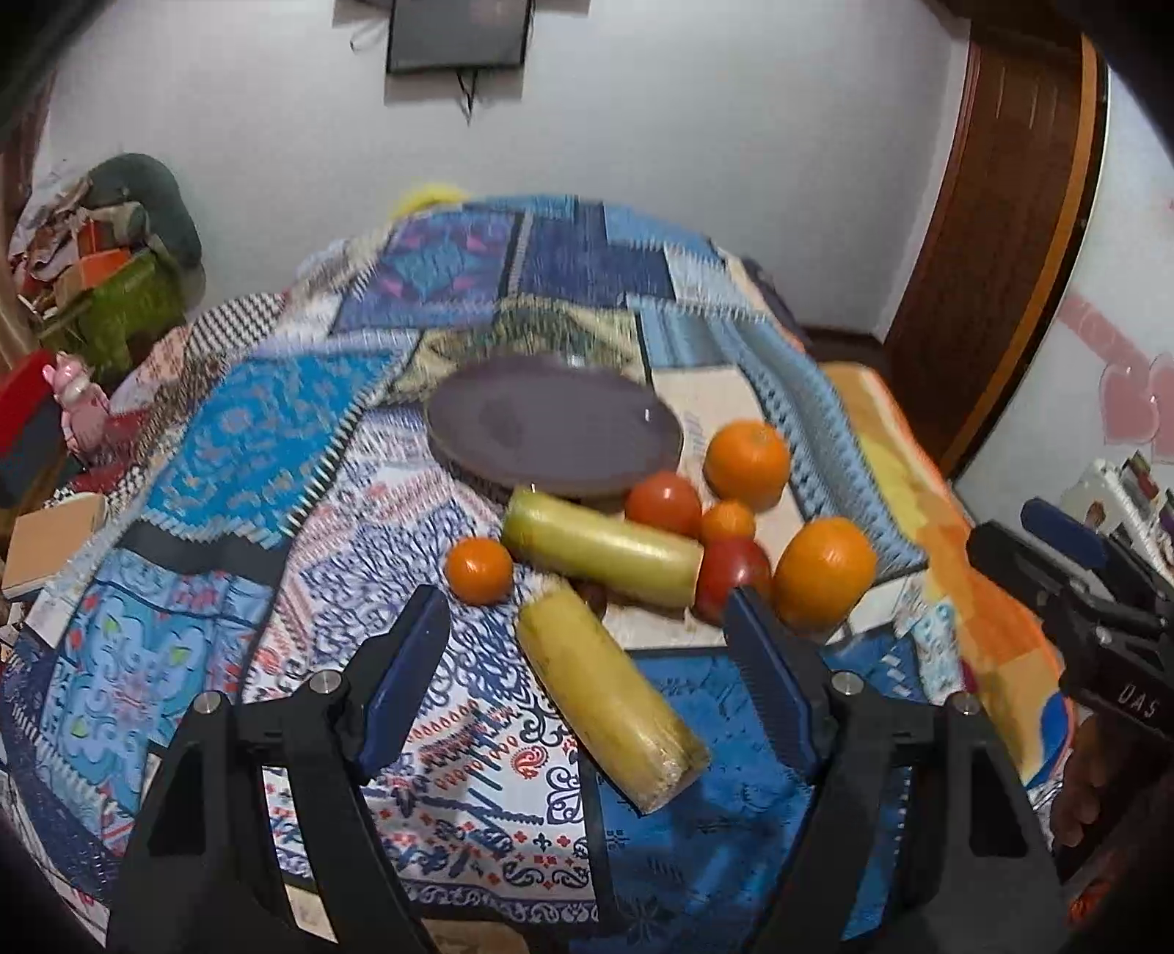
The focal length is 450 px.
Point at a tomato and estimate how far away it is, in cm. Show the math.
Position in the image: (662, 501)
Opposite edges: (630, 491), (701, 511)
Apparent size = √((701 - 630)² + (511 - 491)²) = 74 px
Physical size ≈ 4.3 cm
Depth = focal length × physical size / apparent size = 450 × 4.3 / 74 = 26.1 cm
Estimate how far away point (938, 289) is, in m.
1.49
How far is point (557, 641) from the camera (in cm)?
18.2
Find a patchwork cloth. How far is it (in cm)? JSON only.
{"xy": [291, 511], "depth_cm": 24.5}
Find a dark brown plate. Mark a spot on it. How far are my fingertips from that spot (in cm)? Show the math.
Where the fingertips would meet: pixel (588, 590), depth ≈ 13.1 cm
Dark brown plate: pixel (552, 425), depth ≈ 34.4 cm
Ahead = object depth - fingertip depth = 34.4 - 13.1 = 21.3 cm
Right of the fingertips ≈ -2.8 cm
Down from the fingertips ≈ -7.1 cm
Total distance = √(ahead² + right² + down²) = √(21.3² + (-2.8)² + (-7.1)²) = 22.6 cm
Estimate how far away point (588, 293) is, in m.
0.52
